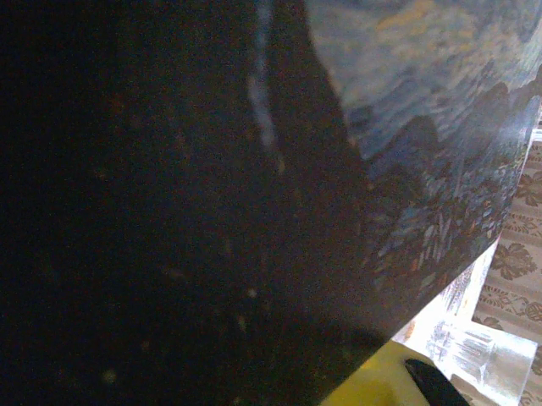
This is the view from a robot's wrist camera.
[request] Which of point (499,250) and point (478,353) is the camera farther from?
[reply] Point (499,250).
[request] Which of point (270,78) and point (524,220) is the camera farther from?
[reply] Point (524,220).
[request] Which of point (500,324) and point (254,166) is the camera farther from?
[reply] Point (500,324).
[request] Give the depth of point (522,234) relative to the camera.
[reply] 587mm.
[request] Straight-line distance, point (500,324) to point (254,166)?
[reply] 690mm.
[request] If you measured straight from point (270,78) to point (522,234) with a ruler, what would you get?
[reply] 709mm.
